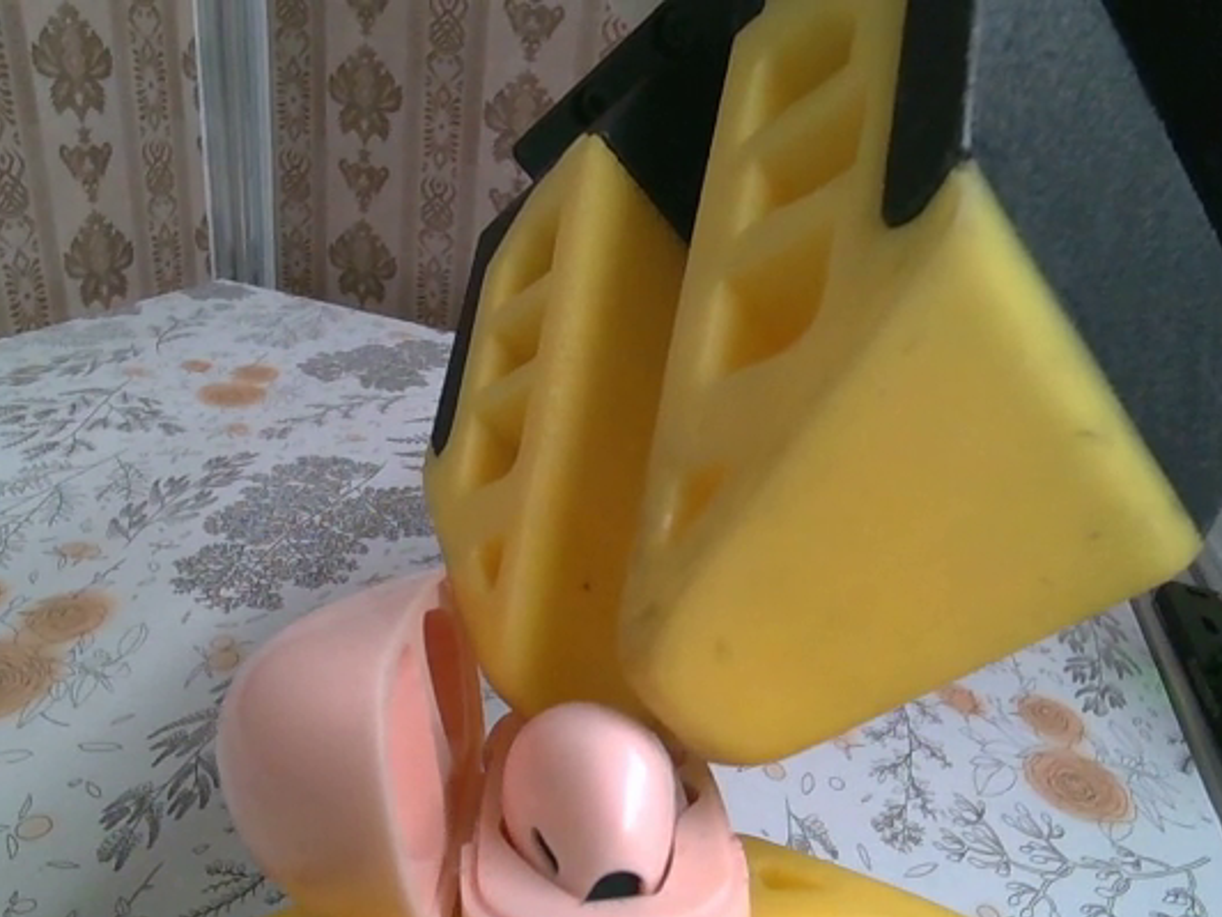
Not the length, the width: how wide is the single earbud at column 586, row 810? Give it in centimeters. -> That'd be about 1.3 centimeters.
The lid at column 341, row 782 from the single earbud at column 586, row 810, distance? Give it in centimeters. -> They're about 1.6 centimeters apart.
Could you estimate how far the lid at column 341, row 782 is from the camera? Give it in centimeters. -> Around 5.4 centimeters.
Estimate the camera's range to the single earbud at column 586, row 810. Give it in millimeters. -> The camera is 58 millimeters from the single earbud at column 586, row 810.
